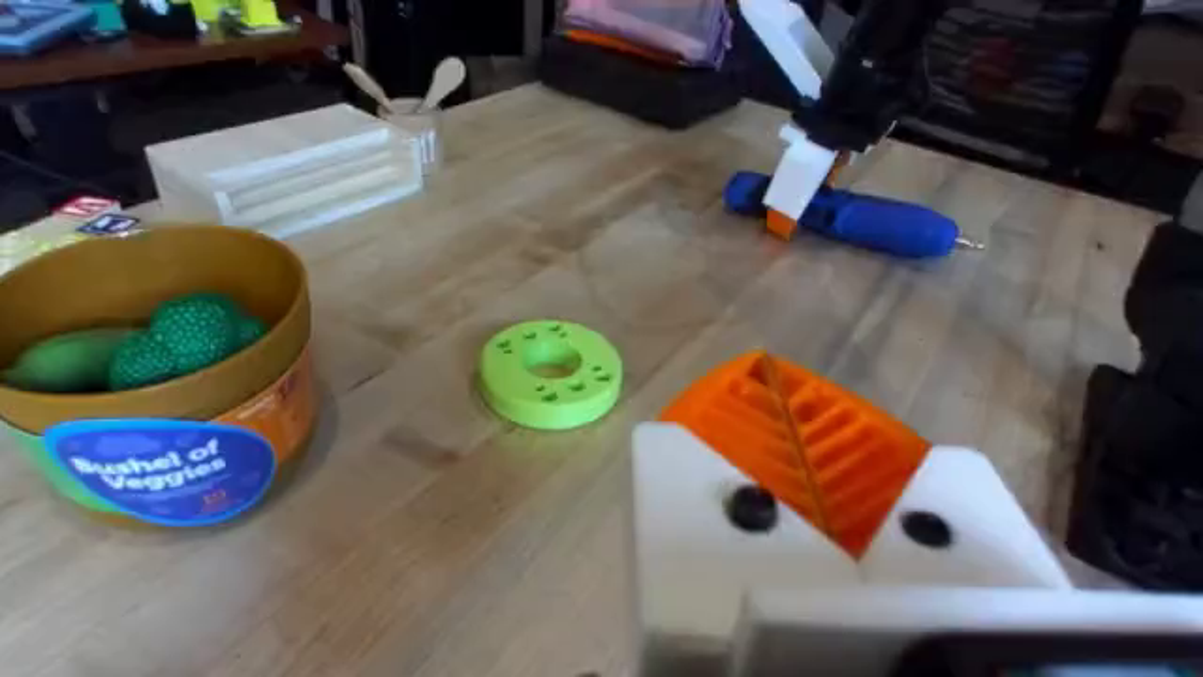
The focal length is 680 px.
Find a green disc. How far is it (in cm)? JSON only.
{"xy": [549, 360], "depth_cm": 43.9}
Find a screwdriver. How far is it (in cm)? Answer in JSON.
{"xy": [891, 226], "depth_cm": 59.4}
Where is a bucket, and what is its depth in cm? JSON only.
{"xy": [170, 452], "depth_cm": 28.0}
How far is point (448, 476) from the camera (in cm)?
36.6
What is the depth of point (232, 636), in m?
0.286
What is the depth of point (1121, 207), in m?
0.746
